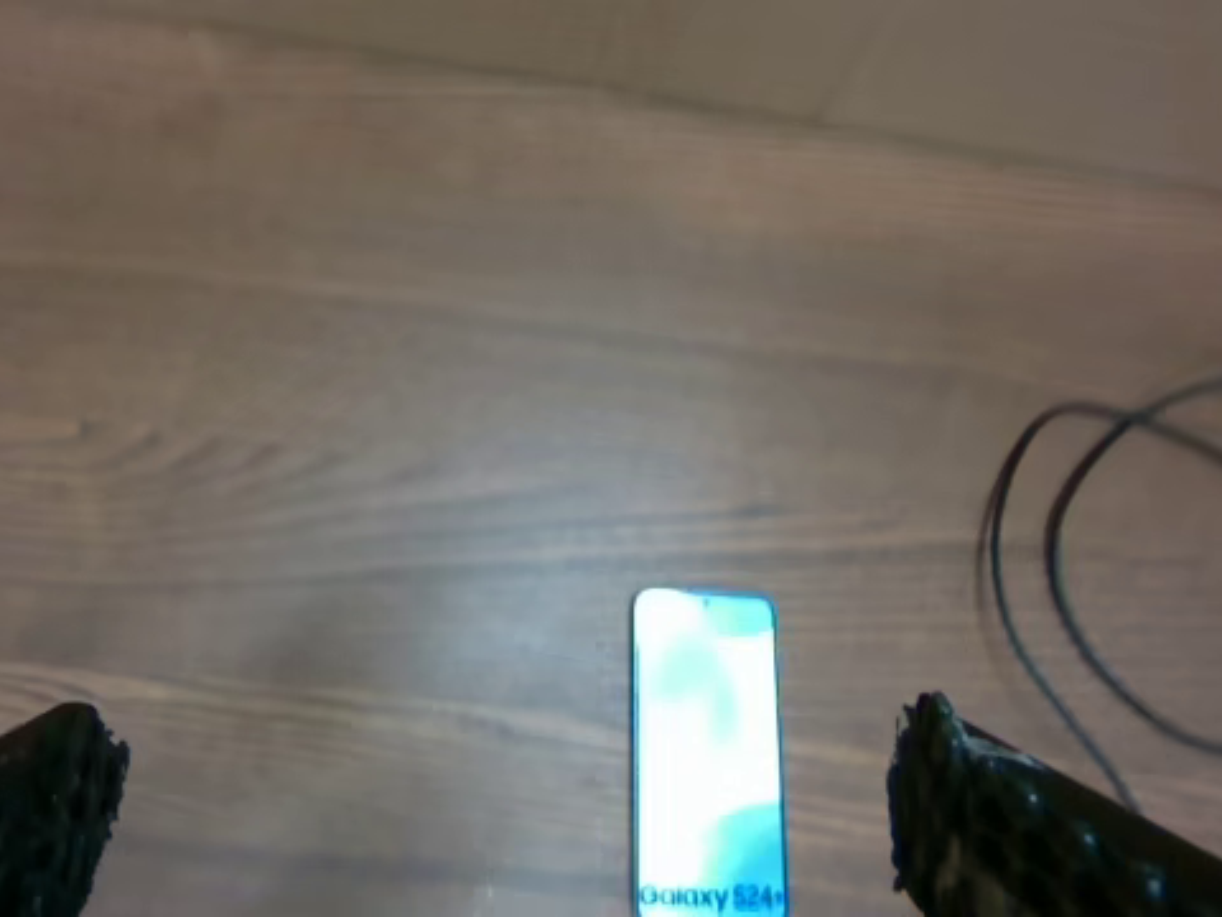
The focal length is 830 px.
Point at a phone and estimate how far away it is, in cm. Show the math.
Pixel: (709, 750)
Opposite edges: (635, 753), (783, 749)
Size in pixels = sqrt((783 - 635)^2 + (753 - 749)^2) = 148 px
True size: about 7.6 cm
Distance = focal length * true size / size in pixels = 830 * 7.6 / 148 = 42.6 cm
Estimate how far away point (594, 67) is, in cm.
50.7
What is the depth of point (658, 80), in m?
0.511
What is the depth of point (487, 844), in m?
0.395
